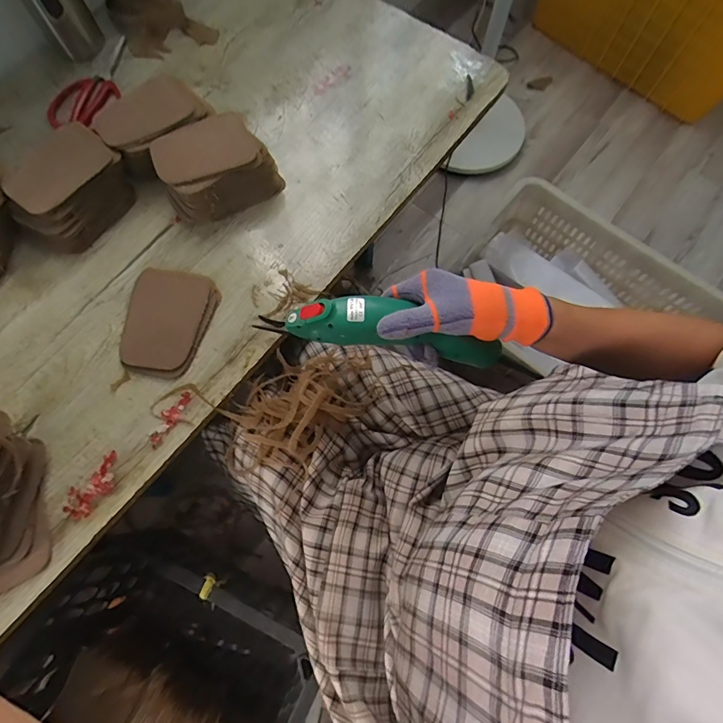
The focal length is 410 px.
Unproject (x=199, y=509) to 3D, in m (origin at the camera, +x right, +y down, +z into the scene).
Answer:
(-0.364, 0.332, 0.923)

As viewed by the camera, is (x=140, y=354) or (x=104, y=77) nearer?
(x=140, y=354)

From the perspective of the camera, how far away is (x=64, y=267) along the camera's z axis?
1.720 ft

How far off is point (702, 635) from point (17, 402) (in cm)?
60.5

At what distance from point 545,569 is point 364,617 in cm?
27.0

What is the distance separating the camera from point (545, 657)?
0.510ft

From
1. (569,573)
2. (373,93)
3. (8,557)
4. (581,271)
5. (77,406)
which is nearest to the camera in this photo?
(569,573)

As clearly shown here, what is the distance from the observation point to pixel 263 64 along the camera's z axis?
0.634 metres

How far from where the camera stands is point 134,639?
2.150 feet

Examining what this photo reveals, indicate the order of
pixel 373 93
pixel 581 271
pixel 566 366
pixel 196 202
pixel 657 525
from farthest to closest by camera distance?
pixel 581 271 > pixel 373 93 > pixel 196 202 > pixel 566 366 > pixel 657 525

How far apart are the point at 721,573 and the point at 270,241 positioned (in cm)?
51.1

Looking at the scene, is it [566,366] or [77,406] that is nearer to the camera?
[566,366]

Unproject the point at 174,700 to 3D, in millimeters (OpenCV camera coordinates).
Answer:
(-264, 479, 581)

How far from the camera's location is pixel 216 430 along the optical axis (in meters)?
0.508

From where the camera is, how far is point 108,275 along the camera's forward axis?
51.9 centimetres

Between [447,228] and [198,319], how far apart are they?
0.877 metres

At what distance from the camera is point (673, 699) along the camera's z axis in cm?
14.3

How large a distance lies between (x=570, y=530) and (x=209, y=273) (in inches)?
18.79

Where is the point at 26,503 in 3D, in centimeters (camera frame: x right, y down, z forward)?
(-34.4, 14.5, 42.2)

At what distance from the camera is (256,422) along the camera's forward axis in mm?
466

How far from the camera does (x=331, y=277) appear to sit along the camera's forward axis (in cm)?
51.7

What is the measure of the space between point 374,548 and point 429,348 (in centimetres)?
20.7

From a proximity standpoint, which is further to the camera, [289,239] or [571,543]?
[289,239]
